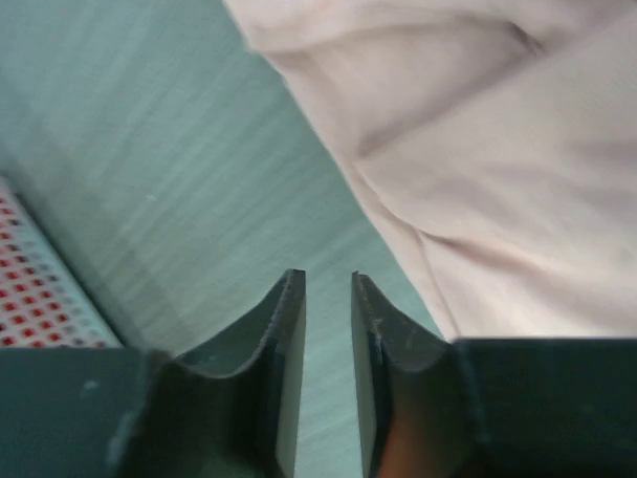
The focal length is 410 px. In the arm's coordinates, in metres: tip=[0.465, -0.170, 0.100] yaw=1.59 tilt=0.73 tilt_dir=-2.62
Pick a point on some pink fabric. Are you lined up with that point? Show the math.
Pink fabric: at (487, 110)
Where the gripper would land if lowered vertically: (385, 230)
Offset right in the picture ≈ 0.046 m
Offset up in the picture ≈ 0.060 m
Picture right, in the arm's axes = (cos(yaw), sin(yaw)) = (cos(1.59), sin(1.59)) = (-0.019, 1.000)
Picture up, in the arm's axes = (-sin(yaw), cos(yaw)) = (-1.000, -0.019)
Move = offset right × picture right + offset up × picture up = 0.046 × (-0.019, 1.000) + 0.060 × (-1.000, -0.019) = (-0.061, 0.045) m
New position = tip + move = (0.465, -0.170) + (-0.061, 0.045) = (0.404, -0.125) m
Distance to move = √((-0.061)² + 0.045²) = 0.076 m
Lined up (within 0.02 m)? 0.076 ≥ 0.02, so no
